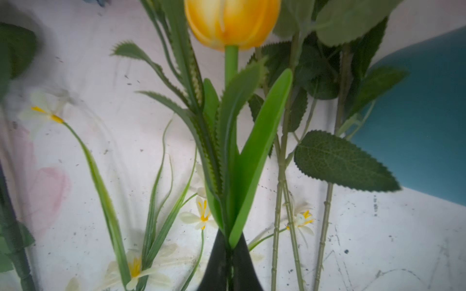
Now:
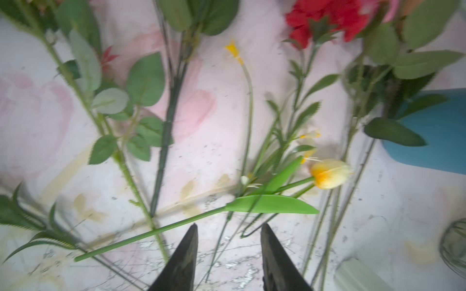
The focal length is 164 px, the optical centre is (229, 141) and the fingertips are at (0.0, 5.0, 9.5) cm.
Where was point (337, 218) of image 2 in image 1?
[310, 287]
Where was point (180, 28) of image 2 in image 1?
out of view
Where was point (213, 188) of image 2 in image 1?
[103, 281]
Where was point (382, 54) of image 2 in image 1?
[287, 19]
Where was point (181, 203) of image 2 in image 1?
out of view
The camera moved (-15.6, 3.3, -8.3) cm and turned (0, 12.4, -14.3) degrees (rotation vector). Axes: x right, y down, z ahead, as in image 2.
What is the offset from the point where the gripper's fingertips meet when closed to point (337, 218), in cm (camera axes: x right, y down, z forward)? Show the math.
Same point in image 1: (310, 287)
Lens distortion: small
With the camera's turn undone = (310, 287) rotated by (0, -12.4, 14.3) degrees = (235, 289)
Parallax in x = 235 - 337 = -102 px
Pixels from centre = 235 - 229 = 6 px
Depth = (focal length · move right - pixels from centre · move ahead) / parallax = (164 · (-15.6) - 6 · (-8.3)) / (-102) = (-2558.4 - (-49.8)) / (-102) = -2508.6 / (-102) = 24.6 cm
Right of the camera ≈ 16.2 cm
Down from the camera ≈ 10.8 cm
Offset = (right, down, depth) - fingertips = (16.2, 10.8, 24.6) - (0.0, 5.0, 9.5) = (16.2, 5.8, 15.1) cm
Between the fingers? no
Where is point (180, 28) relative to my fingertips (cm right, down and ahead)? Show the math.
Same point in image 1: out of view, so can't triangulate
Estimated depth ≈ 15.4 cm
Right of the camera ≈ -4.6 cm
Down from the camera ≈ -10.0 cm
Offset = (right, down, depth) - fingertips = (-4.6, -10.0, 15.4) - (0.0, 5.0, 9.5) = (-4.6, -15.0, 5.9) cm
Between the fingers? no
